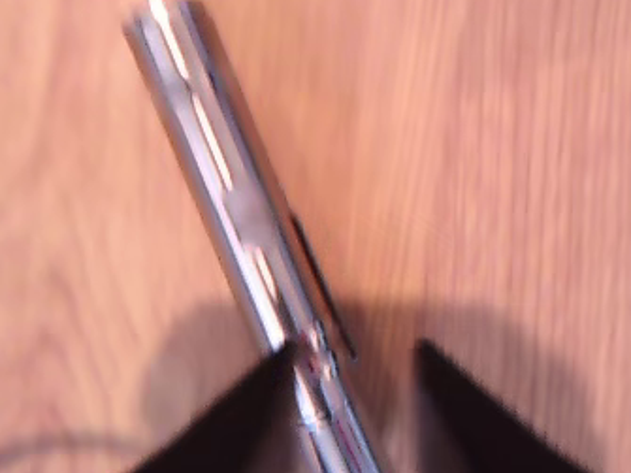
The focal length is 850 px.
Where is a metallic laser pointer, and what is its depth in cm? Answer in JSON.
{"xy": [270, 268], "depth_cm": 17.2}
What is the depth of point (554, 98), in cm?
19.5
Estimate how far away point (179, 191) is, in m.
0.182
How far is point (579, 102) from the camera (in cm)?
19.6
